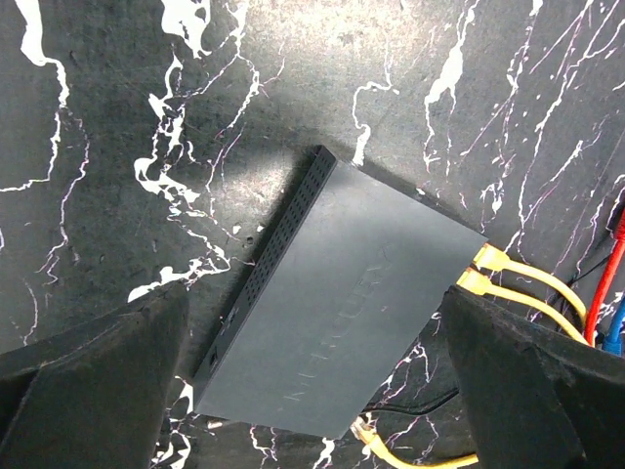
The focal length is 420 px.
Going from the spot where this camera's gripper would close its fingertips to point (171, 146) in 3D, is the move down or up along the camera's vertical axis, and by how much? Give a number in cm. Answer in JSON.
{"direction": "up", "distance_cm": 5.9}

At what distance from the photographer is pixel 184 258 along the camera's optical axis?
0.216 metres

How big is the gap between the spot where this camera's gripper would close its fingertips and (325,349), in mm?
93

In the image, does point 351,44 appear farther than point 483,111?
No

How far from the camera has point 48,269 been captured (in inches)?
7.95

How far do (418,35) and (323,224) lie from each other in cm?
9.7

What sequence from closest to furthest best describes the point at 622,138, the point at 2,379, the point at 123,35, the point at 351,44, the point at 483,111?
1. the point at 2,379
2. the point at 123,35
3. the point at 351,44
4. the point at 483,111
5. the point at 622,138

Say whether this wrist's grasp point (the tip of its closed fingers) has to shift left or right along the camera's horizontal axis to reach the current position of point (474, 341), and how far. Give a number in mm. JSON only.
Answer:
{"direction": "right", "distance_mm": 45}

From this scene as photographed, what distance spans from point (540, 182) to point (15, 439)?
10.41 inches

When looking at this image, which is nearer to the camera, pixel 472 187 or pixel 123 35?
pixel 123 35

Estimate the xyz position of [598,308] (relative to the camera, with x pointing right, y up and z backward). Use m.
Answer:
(0.200, -0.052, -0.289)

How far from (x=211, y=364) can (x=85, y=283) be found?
0.251 ft

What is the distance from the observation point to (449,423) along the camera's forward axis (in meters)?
0.332

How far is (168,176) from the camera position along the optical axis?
7.71 inches

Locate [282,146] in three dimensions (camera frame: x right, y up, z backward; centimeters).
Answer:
(-1.4, 4.2, -20.2)

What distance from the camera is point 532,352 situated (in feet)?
0.281

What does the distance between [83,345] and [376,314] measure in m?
0.164

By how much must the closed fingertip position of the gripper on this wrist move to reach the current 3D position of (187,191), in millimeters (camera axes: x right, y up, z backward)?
(-60, 39, -52)

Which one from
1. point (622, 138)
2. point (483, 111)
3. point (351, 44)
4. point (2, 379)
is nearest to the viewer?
point (2, 379)

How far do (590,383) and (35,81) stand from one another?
20.3cm

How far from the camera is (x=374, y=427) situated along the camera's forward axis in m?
0.312

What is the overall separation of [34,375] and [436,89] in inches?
7.79

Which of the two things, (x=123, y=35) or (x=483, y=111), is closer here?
(x=123, y=35)

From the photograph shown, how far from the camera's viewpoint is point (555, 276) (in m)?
0.285

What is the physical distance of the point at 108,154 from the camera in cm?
18.6

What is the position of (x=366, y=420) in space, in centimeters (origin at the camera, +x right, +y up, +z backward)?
(4.0, -13.6, -30.6)

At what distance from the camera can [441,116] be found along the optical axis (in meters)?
0.214
